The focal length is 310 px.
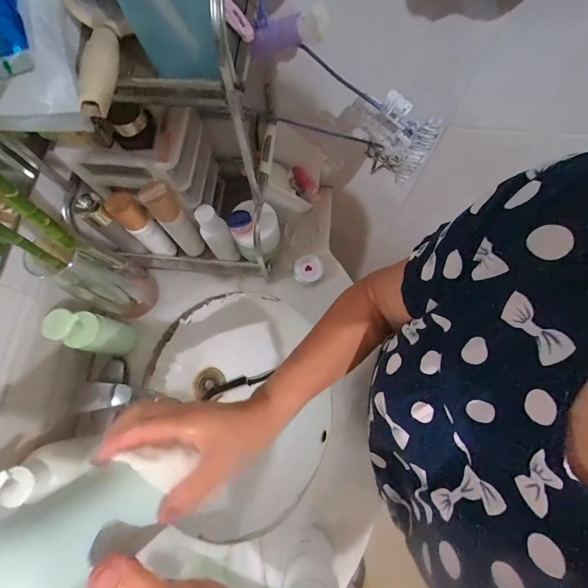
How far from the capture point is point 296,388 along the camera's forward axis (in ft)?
1.080

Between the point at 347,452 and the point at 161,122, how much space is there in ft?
1.792

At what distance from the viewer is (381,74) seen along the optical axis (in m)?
0.381

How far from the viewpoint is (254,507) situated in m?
0.528

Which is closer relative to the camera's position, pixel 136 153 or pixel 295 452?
pixel 136 153

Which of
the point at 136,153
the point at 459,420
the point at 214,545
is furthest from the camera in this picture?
the point at 214,545

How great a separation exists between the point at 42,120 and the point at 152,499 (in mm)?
347

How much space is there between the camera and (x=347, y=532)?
18.49 inches

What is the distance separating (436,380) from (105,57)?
38.3 cm

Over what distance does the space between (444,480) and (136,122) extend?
507 mm

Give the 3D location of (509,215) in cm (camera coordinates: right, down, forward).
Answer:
(14.9, -5.5, 21.2)

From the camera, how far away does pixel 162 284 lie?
58.2 centimetres

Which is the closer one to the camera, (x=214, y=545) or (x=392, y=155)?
(x=392, y=155)

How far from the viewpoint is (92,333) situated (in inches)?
18.81

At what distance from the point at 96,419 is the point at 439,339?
22.78 inches

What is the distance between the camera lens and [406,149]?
41.2cm

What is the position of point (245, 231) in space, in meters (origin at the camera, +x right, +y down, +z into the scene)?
(-0.073, -0.095, 0.462)

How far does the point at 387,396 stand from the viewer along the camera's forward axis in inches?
12.01

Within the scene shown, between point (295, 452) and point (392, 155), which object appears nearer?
point (392, 155)

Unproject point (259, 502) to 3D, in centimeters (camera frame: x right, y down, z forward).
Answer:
(-6.0, 36.2, 53.3)

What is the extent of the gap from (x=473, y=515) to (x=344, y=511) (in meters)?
0.295

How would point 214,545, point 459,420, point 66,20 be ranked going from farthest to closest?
point 214,545, point 66,20, point 459,420

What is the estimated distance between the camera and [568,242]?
0.182 metres
